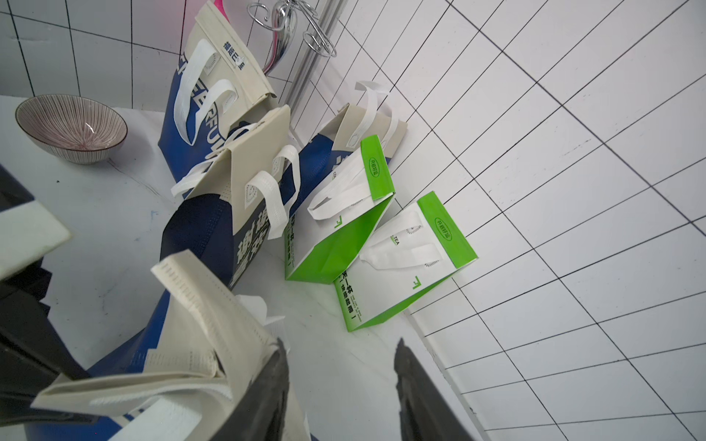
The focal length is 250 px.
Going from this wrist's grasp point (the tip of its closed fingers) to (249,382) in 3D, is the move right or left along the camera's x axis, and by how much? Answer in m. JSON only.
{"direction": "left", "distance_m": 0.036}

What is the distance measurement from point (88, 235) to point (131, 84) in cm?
34.2

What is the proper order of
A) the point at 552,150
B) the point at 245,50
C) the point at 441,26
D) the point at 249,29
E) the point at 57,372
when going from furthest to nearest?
1. the point at 249,29
2. the point at 441,26
3. the point at 552,150
4. the point at 245,50
5. the point at 57,372

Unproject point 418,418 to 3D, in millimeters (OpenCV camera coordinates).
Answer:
(21, 52, 69)

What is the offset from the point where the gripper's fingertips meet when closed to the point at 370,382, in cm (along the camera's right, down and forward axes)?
(5.0, 22.5, 35.4)

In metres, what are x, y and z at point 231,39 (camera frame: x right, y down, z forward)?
(-0.161, -0.245, 0.357)

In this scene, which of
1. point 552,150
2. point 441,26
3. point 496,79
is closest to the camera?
point 552,150

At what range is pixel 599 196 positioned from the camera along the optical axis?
0.371 meters

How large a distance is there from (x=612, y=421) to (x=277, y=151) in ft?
2.129

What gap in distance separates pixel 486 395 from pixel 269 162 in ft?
2.044

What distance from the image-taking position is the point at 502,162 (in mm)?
448

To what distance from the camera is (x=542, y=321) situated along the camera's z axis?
0.444 meters

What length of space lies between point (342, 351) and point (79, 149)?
1.790ft

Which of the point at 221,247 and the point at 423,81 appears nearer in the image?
the point at 221,247

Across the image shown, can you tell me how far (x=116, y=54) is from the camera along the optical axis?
0.472 metres

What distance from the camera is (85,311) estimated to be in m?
0.304

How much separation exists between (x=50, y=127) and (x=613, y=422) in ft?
3.269

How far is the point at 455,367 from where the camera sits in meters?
0.568

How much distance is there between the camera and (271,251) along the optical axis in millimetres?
493

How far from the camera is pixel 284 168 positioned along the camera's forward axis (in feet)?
1.065

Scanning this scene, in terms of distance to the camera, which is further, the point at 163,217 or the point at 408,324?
the point at 408,324

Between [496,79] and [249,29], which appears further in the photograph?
[249,29]

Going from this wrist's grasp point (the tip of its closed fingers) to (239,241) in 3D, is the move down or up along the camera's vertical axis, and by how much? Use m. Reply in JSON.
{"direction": "up", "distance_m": 0.027}

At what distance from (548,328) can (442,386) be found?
0.778ft

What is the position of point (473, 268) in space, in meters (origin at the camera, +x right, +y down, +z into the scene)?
(0.272, 0.093, 0.512)

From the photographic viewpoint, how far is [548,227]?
418 mm

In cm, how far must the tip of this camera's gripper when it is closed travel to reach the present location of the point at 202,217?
26.3
